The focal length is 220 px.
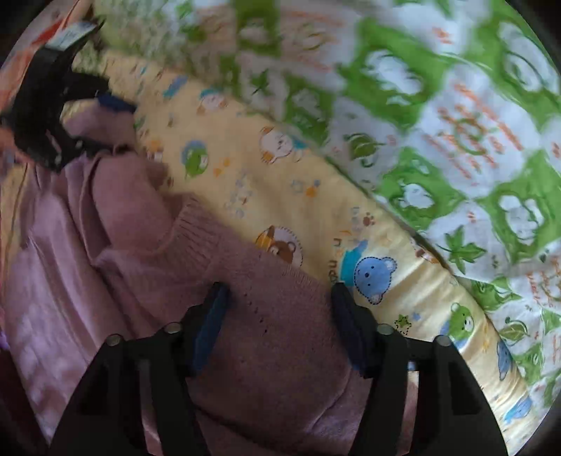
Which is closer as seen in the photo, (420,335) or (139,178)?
(420,335)

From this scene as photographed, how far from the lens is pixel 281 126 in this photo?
5.15 inches

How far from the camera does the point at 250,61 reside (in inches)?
4.15

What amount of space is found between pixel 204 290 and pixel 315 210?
2.88 inches

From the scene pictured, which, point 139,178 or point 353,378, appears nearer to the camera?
point 353,378

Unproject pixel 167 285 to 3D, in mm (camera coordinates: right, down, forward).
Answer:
(-62, 29, 107)

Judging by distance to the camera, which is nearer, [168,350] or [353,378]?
[168,350]

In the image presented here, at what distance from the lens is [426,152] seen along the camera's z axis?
7.0 centimetres

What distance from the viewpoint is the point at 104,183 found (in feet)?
0.363

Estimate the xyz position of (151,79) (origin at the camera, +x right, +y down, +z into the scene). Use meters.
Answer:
(-0.157, -0.188, 0.183)

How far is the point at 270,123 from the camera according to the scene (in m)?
0.133

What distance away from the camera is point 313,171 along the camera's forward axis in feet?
0.394

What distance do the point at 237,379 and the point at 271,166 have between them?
0.393 feet

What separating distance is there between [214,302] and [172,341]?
1.09 inches

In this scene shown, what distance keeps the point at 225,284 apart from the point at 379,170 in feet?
0.324

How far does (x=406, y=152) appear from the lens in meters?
0.080

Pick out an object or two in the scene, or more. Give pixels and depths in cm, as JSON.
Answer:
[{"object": "pink knit sweater", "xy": [245, 351], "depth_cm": 9.6}, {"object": "green-and-white checked quilt", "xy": [438, 105], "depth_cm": 5.1}, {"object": "yellow bear-print sheet", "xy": [267, 182], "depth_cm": 12.5}]

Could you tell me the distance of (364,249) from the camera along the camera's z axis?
106 millimetres
